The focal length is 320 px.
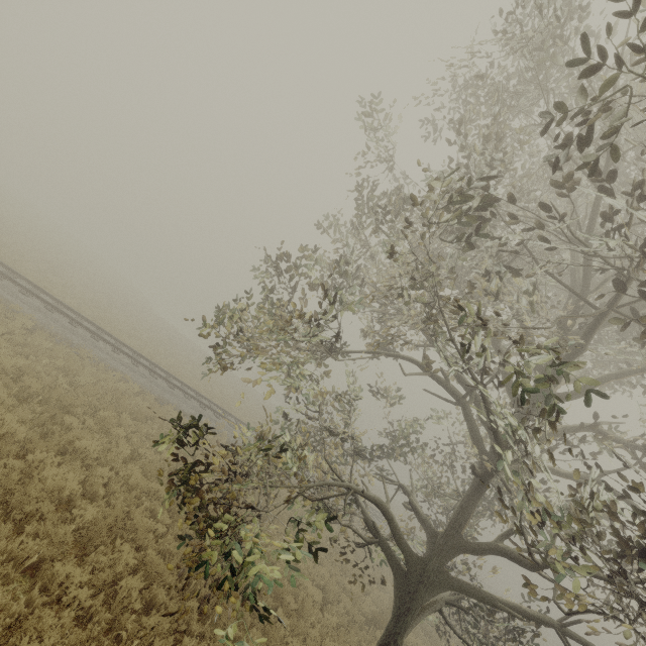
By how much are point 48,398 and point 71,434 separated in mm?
2144

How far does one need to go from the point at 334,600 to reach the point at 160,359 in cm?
1834

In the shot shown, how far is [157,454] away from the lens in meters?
10.8

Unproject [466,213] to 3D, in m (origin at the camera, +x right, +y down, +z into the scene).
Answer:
(2.05, -1.56, 4.60)

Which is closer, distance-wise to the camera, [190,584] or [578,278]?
[190,584]

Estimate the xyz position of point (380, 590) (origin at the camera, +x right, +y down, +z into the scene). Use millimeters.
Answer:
(2618, 12303, 14828)

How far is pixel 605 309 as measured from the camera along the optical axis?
5598mm

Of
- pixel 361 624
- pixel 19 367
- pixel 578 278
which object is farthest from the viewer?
pixel 361 624

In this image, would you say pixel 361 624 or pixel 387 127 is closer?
pixel 387 127

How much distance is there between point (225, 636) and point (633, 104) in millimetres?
7798

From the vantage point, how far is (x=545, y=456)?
3553 millimetres

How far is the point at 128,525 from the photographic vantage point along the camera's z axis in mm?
7223

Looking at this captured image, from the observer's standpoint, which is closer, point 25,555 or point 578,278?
point 25,555

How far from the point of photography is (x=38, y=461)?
7.49 m

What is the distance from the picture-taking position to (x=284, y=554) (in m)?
4.29

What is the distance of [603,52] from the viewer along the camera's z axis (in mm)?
2668

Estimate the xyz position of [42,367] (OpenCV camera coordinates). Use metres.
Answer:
(-9.26, 1.49, 10.68)

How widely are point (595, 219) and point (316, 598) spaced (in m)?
12.5

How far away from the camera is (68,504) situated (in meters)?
7.07

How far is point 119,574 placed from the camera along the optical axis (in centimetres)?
610

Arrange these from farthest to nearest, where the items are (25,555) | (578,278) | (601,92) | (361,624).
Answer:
(361,624), (578,278), (25,555), (601,92)

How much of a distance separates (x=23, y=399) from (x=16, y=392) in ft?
1.59
